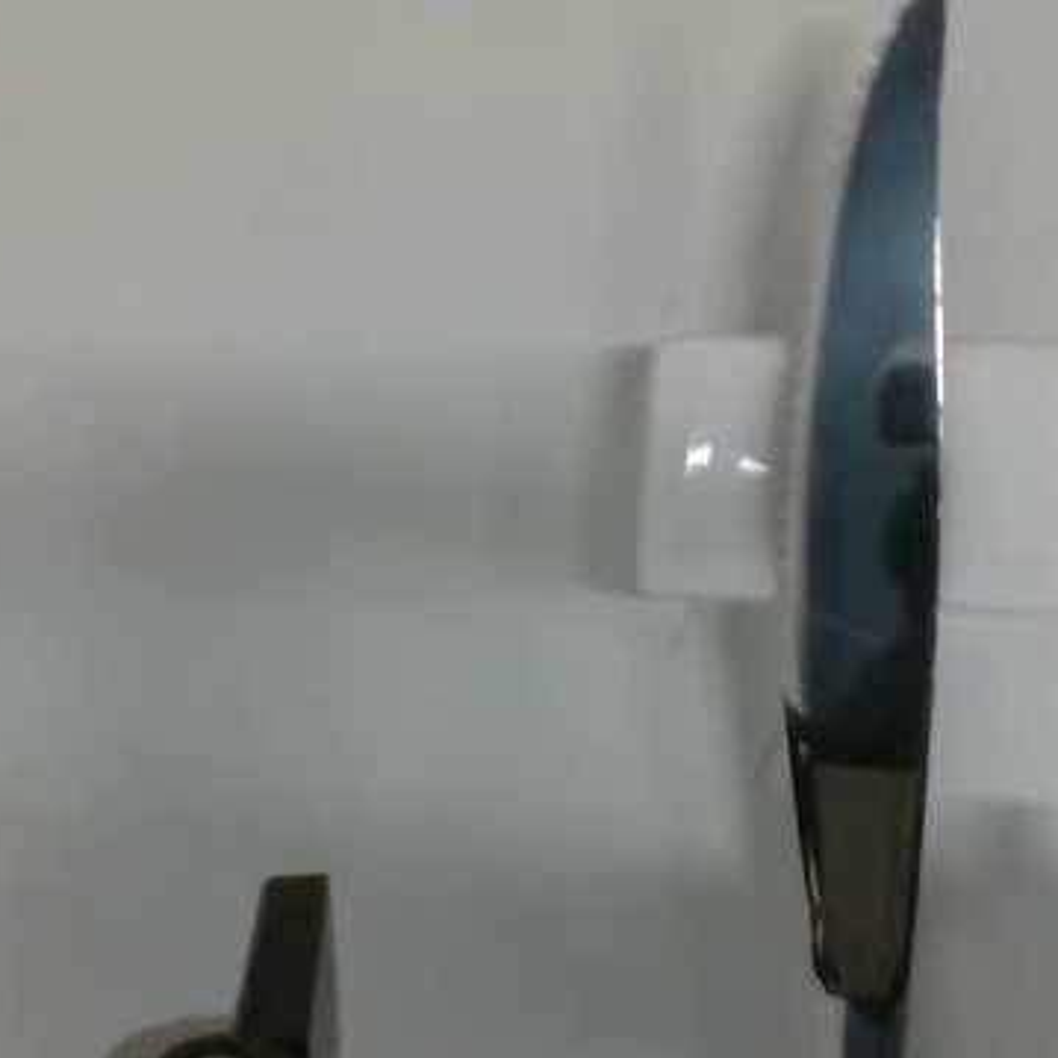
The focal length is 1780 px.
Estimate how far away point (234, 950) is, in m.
0.256
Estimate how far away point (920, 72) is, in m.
0.202
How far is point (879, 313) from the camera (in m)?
0.203
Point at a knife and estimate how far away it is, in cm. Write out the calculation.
Position in the image: (867, 425)
Edges: (792, 591), (936, 594)
Size in pixels = sqrt((936 - 792)**2 + (594 - 591)**2) = 144 px
Actual size ~ 1.6 cm
Distance from the camera = focal length * actual size / size in pixels = 1780 * 1.6 / 144 = 19.8 cm
